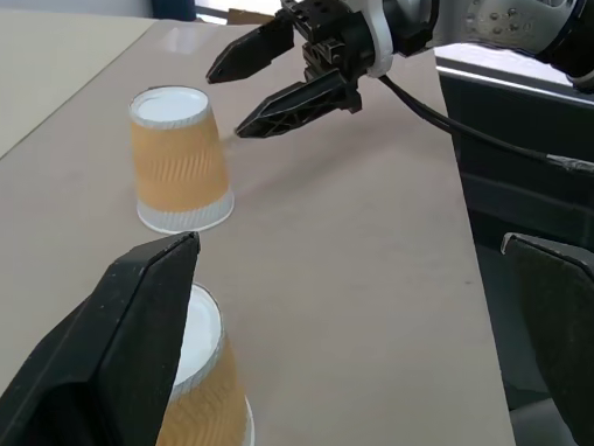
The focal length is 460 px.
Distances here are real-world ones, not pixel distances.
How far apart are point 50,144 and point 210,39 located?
0.283 meters

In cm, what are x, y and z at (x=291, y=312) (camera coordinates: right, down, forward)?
(-0.3, 5.2, 27.3)

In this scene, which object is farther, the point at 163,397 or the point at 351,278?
the point at 351,278

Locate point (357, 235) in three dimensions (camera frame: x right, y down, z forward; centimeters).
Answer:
(4.3, 0.8, 32.5)

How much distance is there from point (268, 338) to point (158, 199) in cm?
12.8

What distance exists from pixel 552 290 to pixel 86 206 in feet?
1.085

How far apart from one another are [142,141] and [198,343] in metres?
0.178

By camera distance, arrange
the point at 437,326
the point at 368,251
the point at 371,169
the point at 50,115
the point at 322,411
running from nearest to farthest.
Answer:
the point at 322,411 → the point at 437,326 → the point at 368,251 → the point at 371,169 → the point at 50,115

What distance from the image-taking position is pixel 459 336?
26.1cm

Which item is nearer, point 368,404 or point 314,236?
point 368,404

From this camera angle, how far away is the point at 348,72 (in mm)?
320

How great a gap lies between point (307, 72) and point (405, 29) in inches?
3.06

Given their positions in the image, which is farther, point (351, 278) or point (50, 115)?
point (50, 115)

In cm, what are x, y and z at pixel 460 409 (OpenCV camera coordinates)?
(8.2, 9.3, 22.8)

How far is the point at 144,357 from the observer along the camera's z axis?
7.2 cm

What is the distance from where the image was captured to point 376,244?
1.043 ft

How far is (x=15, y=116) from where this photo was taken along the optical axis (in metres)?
0.447

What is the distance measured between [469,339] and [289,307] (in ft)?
0.344

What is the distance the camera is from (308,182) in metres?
0.370

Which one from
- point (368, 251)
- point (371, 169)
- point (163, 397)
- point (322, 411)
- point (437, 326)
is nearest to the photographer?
point (163, 397)

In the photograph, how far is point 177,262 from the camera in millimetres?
90

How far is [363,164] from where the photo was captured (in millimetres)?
389

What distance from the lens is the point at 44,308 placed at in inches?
10.67
